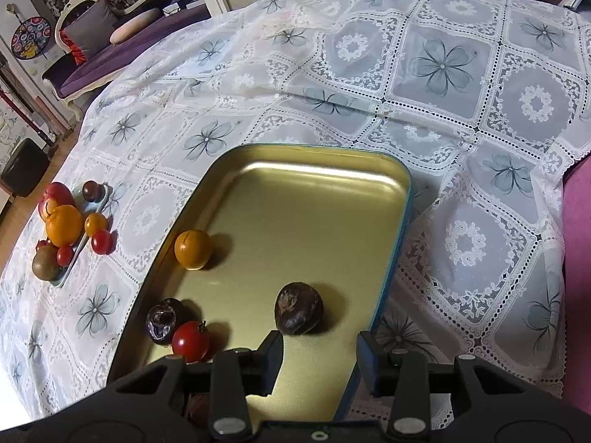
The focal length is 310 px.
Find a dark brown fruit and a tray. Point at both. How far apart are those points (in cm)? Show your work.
Dark brown fruit: at (299, 308), depth ≈ 20.9 cm
Tray: at (314, 174), depth ≈ 29.6 cm
Offset across the image ≈ 12.0 cm
Depth offset = 29.6 − 20.9 = 8.7 cm
Straight-line distance = √(offset across the image² + depth offset²) = √(12.0² + 8.7²) = 14.8 cm
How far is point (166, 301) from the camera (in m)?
0.252
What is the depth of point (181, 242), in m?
0.261
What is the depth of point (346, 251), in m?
0.254
